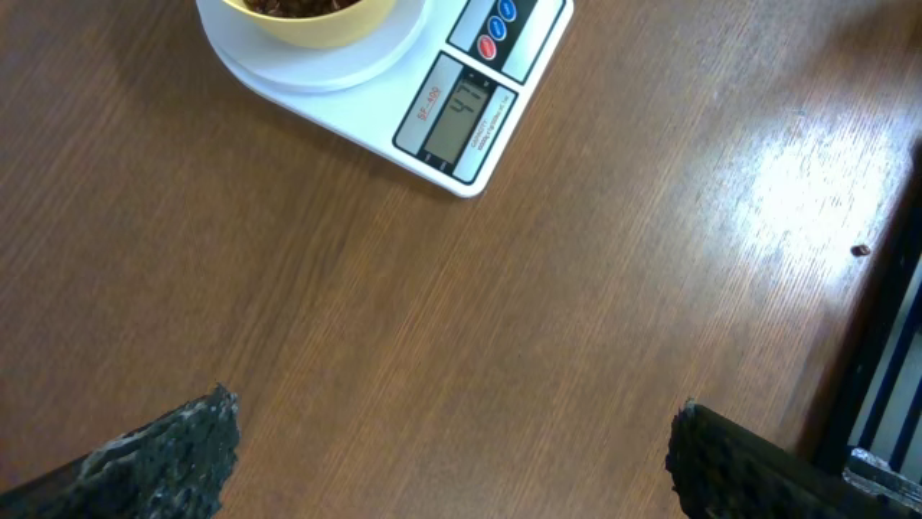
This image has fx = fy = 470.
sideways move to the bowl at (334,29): Left by 65mm.
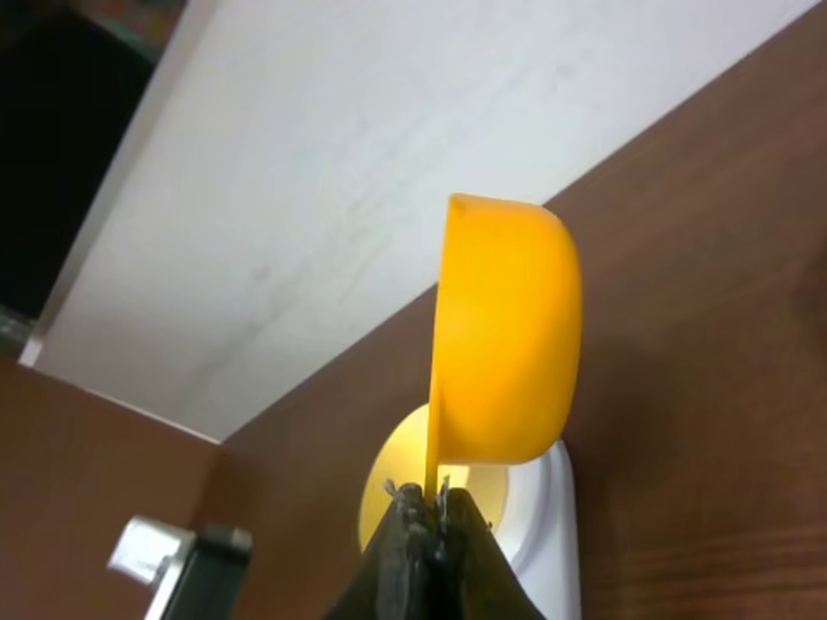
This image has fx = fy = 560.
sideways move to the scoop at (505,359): Right by 12mm.
